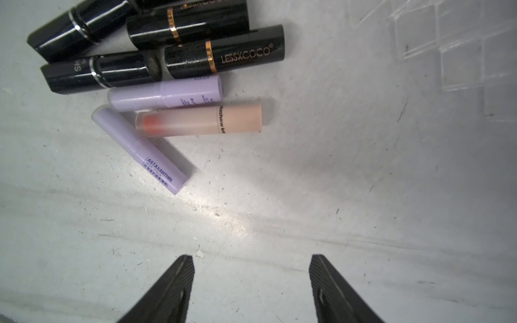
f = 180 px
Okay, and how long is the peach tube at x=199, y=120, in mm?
95 mm
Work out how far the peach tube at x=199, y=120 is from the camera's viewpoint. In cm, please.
13.2 cm
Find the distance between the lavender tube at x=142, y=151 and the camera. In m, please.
0.138 m
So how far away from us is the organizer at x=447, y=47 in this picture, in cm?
12.6 cm
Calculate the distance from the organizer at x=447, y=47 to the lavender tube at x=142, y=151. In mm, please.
231 mm
